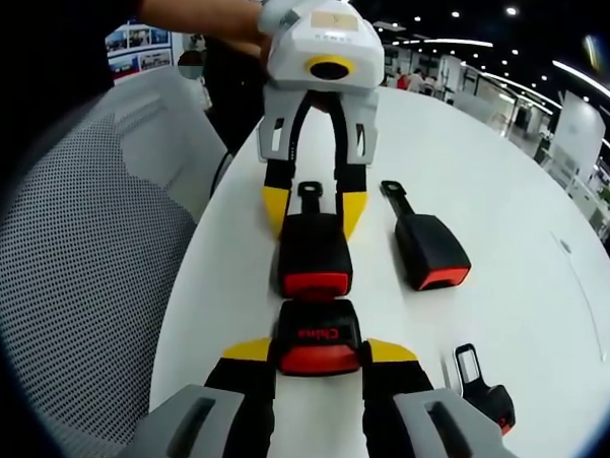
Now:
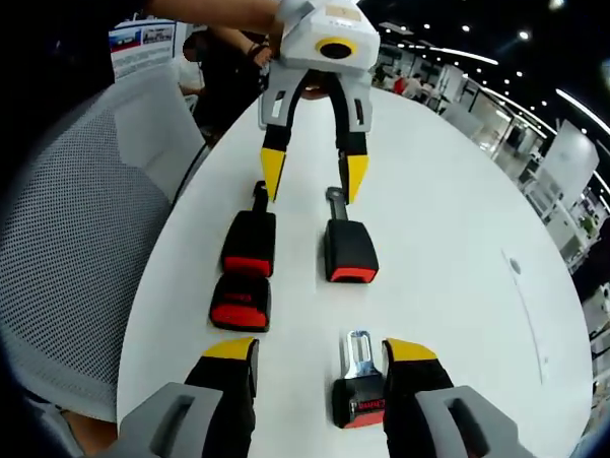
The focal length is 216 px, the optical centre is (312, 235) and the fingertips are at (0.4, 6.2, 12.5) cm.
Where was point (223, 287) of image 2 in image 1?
[294, 322]
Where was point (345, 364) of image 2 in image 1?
[450, 384]
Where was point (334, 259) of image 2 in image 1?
[424, 263]
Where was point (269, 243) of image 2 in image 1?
[337, 251]
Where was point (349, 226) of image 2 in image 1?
[424, 222]
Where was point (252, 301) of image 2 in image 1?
[338, 336]
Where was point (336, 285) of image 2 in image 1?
[425, 293]
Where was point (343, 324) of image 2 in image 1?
[444, 339]
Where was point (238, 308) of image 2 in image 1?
[321, 349]
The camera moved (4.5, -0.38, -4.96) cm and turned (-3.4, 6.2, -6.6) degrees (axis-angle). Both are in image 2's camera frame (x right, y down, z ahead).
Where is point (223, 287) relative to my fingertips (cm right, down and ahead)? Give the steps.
In image 1: (294, 322)
Lens distortion: too large to triangulate
Depth ≈ 16.5 cm
Right of the camera ≈ -7.4 cm
Down from the camera ≈ 4.4 cm
From the fingertips = (right, down, depth) - fingertips = (-7.4, 4.4, 16.5) - (0.4, 6.2, 12.5) = (-7.8, -1.8, 4.0) cm
If I closed now, would that point be between the fingertips? no
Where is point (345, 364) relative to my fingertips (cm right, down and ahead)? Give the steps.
In image 1: (450, 384)
Lens distortion: too large to triangulate
Depth ≈ 16.7 cm
Right of the camera ≈ 2.9 cm
Down from the camera ≈ 11.5 cm
From the fingertips = (right, down, depth) - fingertips = (2.9, 11.5, 16.7) - (0.4, 6.2, 12.5) = (2.5, 5.3, 4.2) cm
If I closed now, would that point be between the fingertips? no
